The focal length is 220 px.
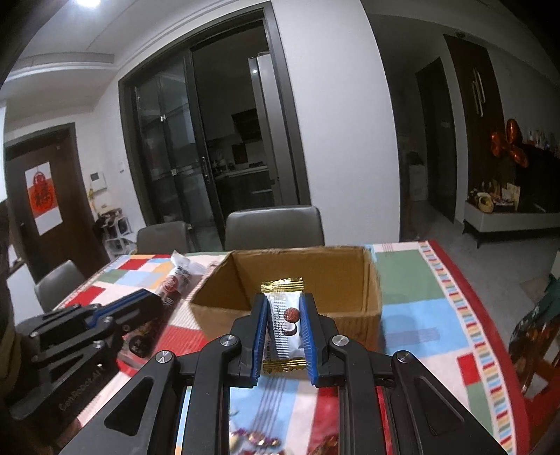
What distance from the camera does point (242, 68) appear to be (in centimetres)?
254.8

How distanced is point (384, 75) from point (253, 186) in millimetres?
2792

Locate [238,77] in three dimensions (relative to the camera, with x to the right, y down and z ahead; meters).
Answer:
(-0.744, -2.708, 2.762)

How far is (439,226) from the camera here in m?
2.106

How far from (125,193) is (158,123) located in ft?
2.532

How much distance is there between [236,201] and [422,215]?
296.2 centimetres

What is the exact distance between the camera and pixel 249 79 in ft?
9.133

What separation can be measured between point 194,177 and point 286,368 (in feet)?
5.887

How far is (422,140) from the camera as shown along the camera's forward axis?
8.441ft

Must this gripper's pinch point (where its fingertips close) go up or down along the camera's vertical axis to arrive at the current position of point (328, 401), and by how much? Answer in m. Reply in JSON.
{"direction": "down", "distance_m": 0.187}

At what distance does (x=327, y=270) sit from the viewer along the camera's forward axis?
1.126ft

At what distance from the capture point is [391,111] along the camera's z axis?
101.0 cm

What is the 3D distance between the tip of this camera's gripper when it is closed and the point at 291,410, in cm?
22.5

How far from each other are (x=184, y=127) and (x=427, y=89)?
122.02 inches

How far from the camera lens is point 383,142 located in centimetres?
111.6

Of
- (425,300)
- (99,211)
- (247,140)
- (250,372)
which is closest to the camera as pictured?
(250,372)

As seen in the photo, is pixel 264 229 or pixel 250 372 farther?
pixel 264 229

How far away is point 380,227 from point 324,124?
76.4 centimetres

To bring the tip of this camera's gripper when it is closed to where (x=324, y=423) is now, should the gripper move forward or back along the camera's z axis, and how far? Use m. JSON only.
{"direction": "forward", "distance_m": 0.076}

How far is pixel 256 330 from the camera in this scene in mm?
87

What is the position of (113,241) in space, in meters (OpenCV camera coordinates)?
(-1.767, 0.003, 1.737)

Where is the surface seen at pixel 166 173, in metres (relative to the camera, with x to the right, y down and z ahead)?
(-1.033, -0.603, 1.653)

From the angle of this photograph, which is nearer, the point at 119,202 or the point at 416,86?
the point at 119,202

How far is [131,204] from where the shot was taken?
1.740 meters

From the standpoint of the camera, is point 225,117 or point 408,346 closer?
point 408,346

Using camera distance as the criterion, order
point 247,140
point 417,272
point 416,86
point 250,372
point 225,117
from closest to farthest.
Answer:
1. point 250,372
2. point 417,272
3. point 416,86
4. point 225,117
5. point 247,140

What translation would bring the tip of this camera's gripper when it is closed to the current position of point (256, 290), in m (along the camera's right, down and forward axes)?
(-0.052, 0.056, 0.269)
